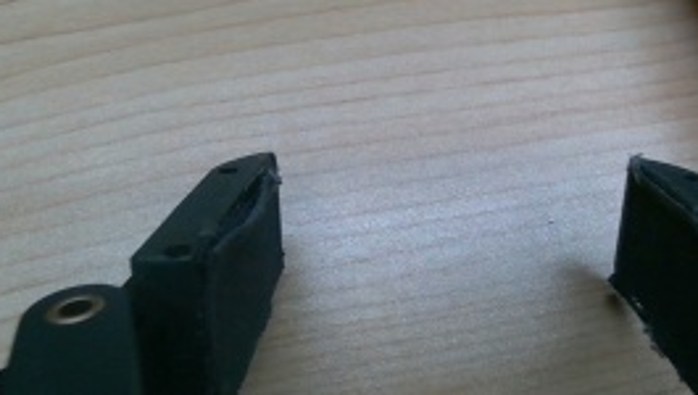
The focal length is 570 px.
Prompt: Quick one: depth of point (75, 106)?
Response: around 0.126 m

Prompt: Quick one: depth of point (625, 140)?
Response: around 0.119 m

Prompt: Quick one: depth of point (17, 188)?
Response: around 0.118 m

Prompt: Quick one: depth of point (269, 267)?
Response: around 0.087 m

